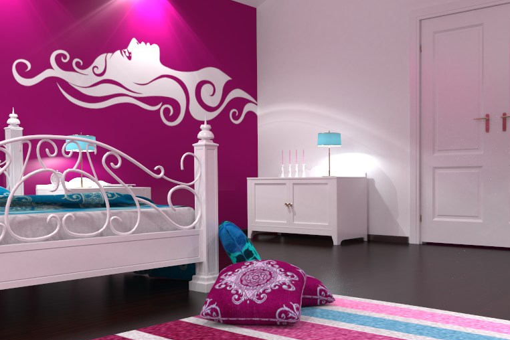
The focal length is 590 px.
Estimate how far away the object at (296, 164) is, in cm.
595.3
